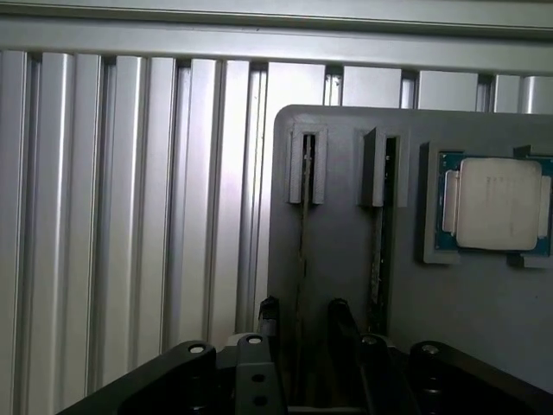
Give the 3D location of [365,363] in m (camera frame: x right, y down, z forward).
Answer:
(0.025, 0.042, 0.094)

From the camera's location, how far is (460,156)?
0.157 meters

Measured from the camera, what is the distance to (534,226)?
15.4cm

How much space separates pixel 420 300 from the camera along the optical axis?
169 millimetres

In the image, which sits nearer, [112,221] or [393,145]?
[393,145]

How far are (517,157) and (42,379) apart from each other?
27.0 cm

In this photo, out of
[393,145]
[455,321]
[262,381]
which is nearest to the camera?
[262,381]

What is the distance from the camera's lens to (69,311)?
0.181 m

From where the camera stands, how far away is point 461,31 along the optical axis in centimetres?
17.6

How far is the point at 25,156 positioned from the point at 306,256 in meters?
0.160

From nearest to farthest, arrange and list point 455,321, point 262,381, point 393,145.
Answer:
1. point 262,381
2. point 393,145
3. point 455,321

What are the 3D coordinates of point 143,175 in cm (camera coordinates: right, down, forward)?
(-7.1, -1.9, 18.1)

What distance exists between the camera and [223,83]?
0.180 m

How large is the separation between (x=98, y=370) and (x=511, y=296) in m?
0.219

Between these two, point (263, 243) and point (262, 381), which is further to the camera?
point (263, 243)

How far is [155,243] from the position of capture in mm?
181

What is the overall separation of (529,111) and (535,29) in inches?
1.64

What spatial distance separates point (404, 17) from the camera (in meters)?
0.175

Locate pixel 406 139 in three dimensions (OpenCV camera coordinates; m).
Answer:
(0.057, -0.031, 0.147)

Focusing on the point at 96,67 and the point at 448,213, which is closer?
the point at 448,213

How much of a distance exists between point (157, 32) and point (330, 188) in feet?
0.403

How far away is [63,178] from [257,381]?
0.157m

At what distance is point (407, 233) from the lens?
16.9cm
